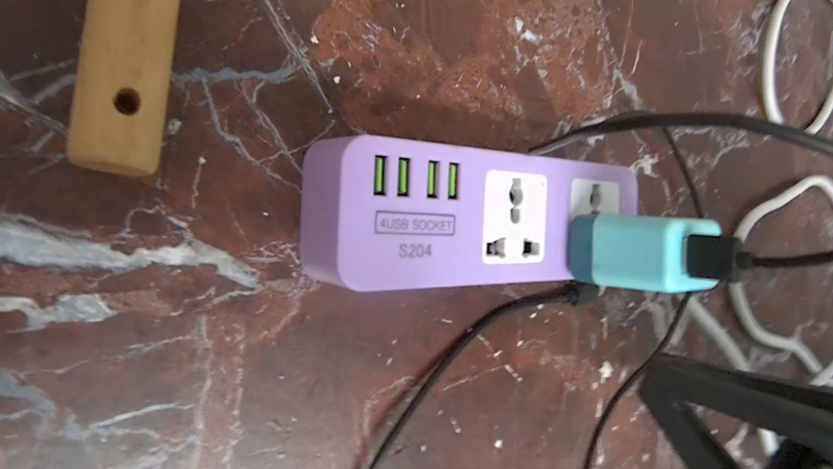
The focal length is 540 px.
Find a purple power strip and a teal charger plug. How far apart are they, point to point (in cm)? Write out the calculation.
Purple power strip: pixel (415, 214), depth ~ 18.7 cm
Teal charger plug: pixel (622, 251), depth ~ 20.8 cm
Gap in the image plane ~ 8.2 cm
Depth gap = 20.8 - 18.7 = 2.1 cm
Distance = sqrt(gap in the image plane**2 + depth gap**2) = sqrt(8.2**2 + 2.1**2) = 8.5 cm
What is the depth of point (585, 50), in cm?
28.2
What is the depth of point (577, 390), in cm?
28.4
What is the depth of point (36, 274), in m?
0.15
